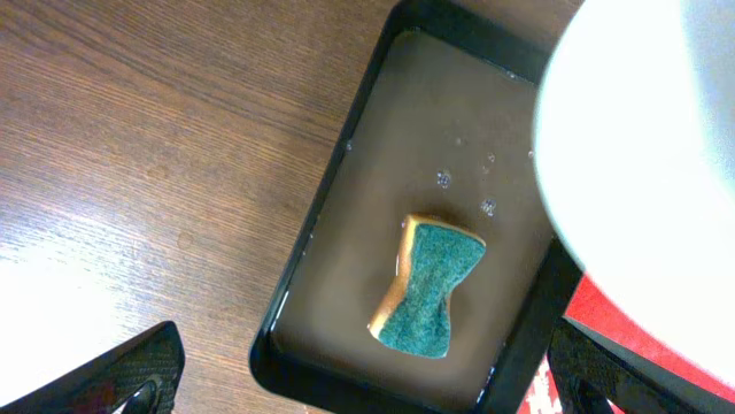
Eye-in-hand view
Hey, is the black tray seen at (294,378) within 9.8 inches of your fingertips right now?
Yes.

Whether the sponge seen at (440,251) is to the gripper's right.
Yes.

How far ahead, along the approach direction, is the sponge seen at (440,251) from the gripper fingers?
Approx. 5.6 inches.

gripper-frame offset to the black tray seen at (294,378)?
2.0 inches to the left / 6.0 inches down / 4.4 inches forward.

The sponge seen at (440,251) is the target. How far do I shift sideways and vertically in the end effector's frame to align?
1.9 inches to the right / 2.5 inches down.

